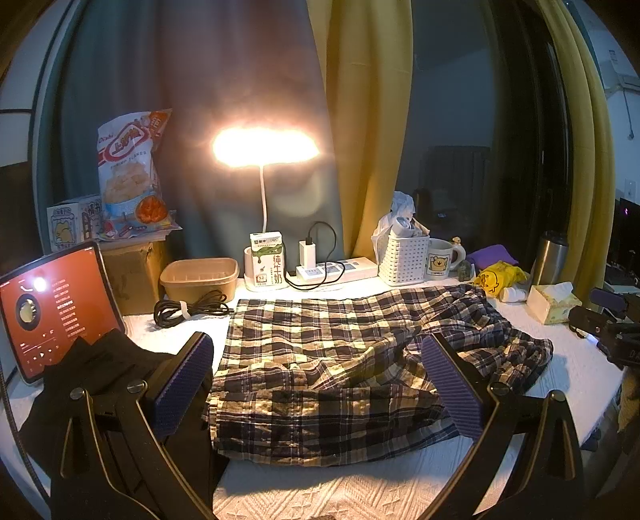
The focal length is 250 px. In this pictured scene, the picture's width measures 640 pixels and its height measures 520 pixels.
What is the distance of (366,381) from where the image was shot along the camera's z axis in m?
0.254

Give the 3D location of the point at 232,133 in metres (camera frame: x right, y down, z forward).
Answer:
(-0.164, -0.253, 0.401)

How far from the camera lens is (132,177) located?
36.8cm

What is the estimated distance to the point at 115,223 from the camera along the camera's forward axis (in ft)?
1.207

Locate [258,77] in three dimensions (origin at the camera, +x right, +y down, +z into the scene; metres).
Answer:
(-0.112, -0.353, 0.354)

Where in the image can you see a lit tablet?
(52, 308)

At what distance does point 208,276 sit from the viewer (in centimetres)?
44.3

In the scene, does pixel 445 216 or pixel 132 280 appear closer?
pixel 132 280

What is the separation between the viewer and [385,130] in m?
0.435

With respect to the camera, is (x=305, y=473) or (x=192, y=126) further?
(x=192, y=126)

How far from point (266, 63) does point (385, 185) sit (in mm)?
362

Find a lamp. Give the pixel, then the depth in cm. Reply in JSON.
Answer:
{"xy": [264, 148], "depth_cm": 37.0}

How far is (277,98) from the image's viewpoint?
1.227ft

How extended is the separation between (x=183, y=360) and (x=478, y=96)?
48.14 inches

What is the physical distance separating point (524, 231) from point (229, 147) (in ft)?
3.533

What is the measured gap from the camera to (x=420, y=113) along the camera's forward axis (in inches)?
28.62

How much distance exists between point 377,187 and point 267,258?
0.279 meters

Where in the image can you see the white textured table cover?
(360, 492)

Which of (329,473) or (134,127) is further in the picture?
(134,127)

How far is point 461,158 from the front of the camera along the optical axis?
76.3 cm
